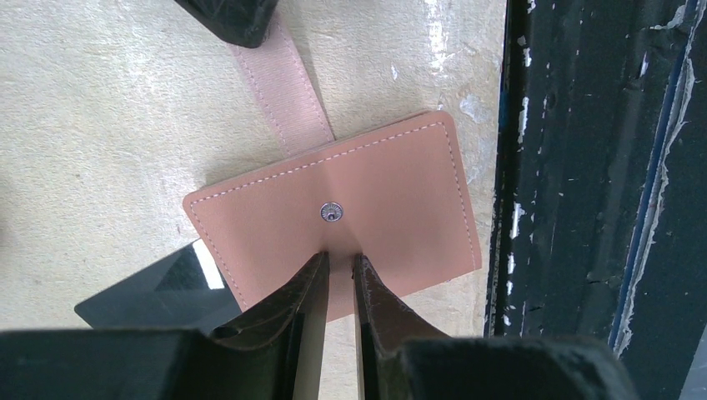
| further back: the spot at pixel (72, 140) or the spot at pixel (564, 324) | the spot at pixel (564, 324) |
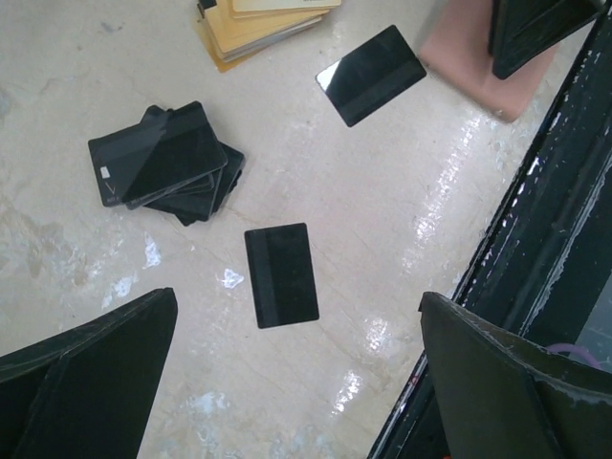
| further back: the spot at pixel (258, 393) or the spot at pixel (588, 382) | the spot at pixel (258, 393) |
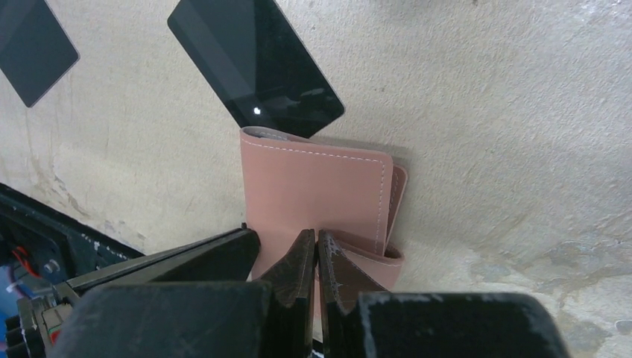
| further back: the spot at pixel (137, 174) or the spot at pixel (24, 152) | the spot at pixel (24, 152) |
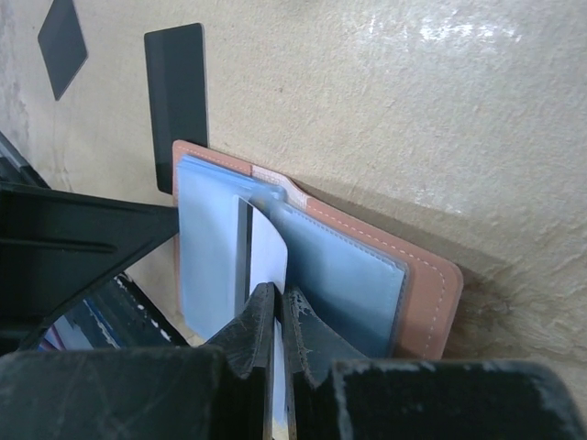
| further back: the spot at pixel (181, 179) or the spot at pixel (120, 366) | the spot at pixel (181, 179) |
